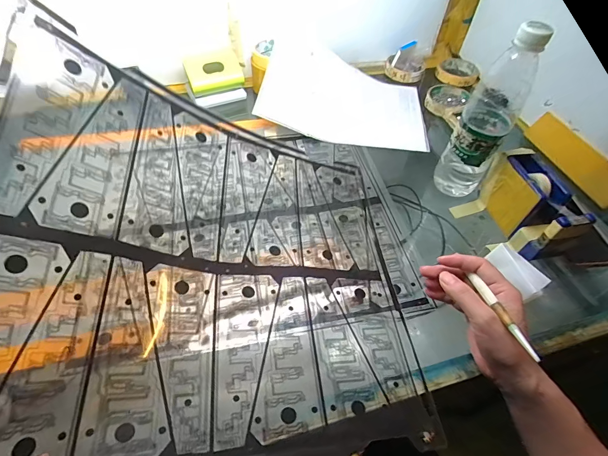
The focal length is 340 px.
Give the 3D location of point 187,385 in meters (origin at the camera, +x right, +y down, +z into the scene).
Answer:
(-0.099, 0.134, 0.293)

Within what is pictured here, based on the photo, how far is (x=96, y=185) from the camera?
0.291m

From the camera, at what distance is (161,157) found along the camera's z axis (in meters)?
0.345

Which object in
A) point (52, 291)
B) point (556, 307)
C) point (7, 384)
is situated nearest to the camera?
point (7, 384)

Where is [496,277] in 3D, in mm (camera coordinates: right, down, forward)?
(198, 51, 353)

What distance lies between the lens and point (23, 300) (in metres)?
0.236

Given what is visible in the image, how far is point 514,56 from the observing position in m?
0.379

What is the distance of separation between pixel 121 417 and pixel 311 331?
179 mm

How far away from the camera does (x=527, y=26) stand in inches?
14.35

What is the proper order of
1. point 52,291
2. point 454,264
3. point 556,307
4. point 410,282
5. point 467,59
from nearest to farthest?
point 52,291, point 454,264, point 410,282, point 556,307, point 467,59

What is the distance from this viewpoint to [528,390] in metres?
0.317

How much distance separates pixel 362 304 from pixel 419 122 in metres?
0.420

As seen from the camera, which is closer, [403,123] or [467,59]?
[403,123]

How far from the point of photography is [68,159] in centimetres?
27.5

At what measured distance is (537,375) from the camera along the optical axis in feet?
1.034

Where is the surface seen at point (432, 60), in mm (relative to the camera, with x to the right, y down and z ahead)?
(319, -417, 853)

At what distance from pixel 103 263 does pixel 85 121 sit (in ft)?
0.399

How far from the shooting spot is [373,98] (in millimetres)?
746

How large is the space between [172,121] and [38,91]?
0.119 metres

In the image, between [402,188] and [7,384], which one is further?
[402,188]

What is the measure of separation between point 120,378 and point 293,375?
0.146 metres

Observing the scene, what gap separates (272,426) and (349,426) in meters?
0.071

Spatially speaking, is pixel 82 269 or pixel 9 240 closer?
pixel 9 240
